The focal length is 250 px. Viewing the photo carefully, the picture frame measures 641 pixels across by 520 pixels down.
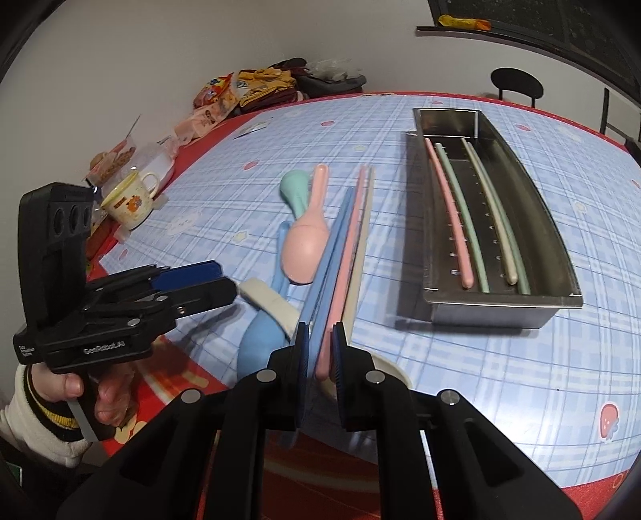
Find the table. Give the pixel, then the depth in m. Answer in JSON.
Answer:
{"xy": [460, 359], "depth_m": 0.118}

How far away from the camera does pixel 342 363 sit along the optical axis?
92 millimetres

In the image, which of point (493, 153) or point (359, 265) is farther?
point (493, 153)

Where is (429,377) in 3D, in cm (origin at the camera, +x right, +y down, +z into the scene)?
(6.2, 6.2, 11.8)

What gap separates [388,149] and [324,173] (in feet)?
0.323

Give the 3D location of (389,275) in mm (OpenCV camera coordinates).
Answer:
(49, 6, 169)

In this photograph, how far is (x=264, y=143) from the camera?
0.420 metres

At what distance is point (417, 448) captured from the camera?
47mm

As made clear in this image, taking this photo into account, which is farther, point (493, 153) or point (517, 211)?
point (493, 153)

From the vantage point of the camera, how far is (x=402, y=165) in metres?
0.250

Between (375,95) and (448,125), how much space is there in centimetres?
29.7

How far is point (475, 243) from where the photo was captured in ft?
0.514

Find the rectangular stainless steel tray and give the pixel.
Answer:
[561, 256]

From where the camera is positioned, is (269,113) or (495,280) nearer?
(495,280)

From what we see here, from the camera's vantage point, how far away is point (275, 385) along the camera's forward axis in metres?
0.077

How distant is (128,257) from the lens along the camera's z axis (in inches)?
12.52

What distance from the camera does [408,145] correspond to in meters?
0.275

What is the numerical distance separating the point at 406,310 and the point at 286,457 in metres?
0.117

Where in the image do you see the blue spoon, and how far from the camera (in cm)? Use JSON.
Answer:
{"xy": [259, 339], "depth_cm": 14.6}

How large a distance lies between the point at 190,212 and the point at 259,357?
28.0 cm
